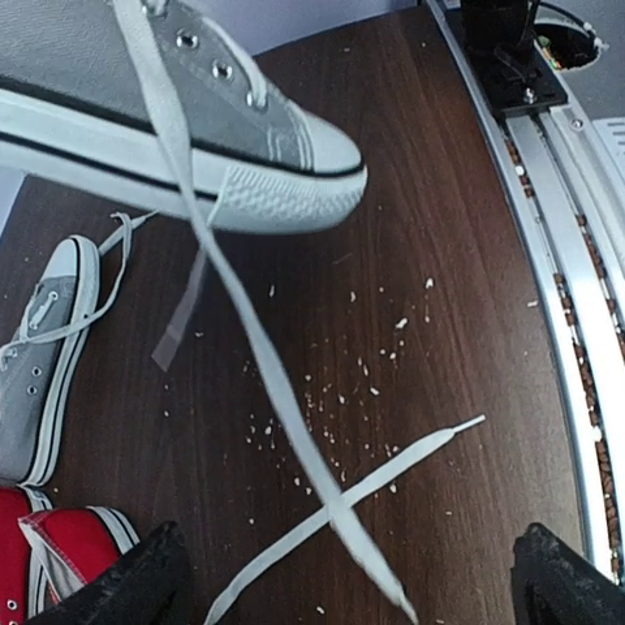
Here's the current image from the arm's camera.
Which of the grey shoe seen at (285, 168) or the red sneaker seen at (77, 543) would a ball rolled straight from the camera at constant speed take longer to hit, if aimed at each in turn?
the red sneaker
Relative to the grey shoe seen at (285, 168), does the red sneaker seen at (77, 543) belong to the background or the foreground of the shot?
the background
A mislabeled point sits on the red sneaker seen at (77, 543) although it was supposed to mark the grey shoe seen at (285, 168). Is the mistake an offset to the right or left?
left
To decrease the gap between the grey shoe seen at (285, 168) and the red sneaker seen at (77, 543) by moving only the grey shoe seen at (285, 168), do I sweep it right or left in the image?
left
